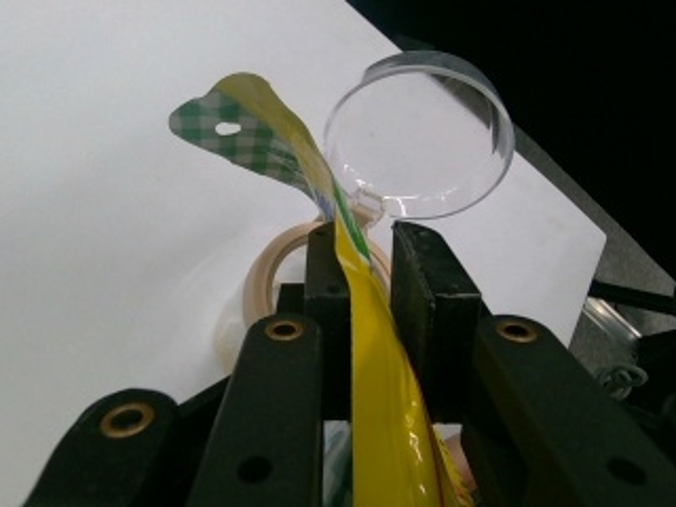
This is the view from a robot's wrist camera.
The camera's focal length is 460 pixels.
- camera-to-spot at 516,180 minus camera-to-beige tape roll near 267,282?
- 23.7 cm
- What distance separates the spot at 121,402 from the camera?
- 6.2 cm
- What's the distance from my viewpoint to the spot at 235,387?
- 6.3 cm
- Compute the depth of the spot at 64,410 in camera coordinates.
- 23.3 cm
- Compare the spot at 632,263 with the spot at 182,282: which one is closer to the camera?
- the spot at 182,282
- How far do you reckon the spot at 516,180 is from the beige tape roll near 267,282?
- 32.2 cm
- Depth to the spot at 7,127, please.
- 27.2 cm
